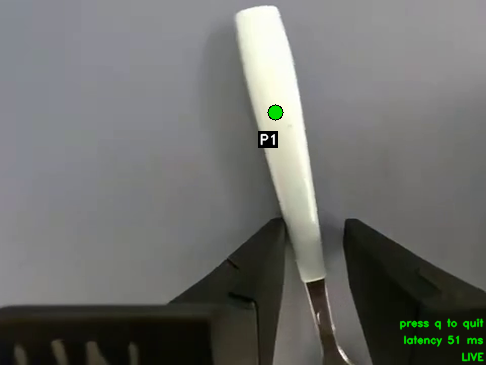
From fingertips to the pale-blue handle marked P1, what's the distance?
44 millimetres

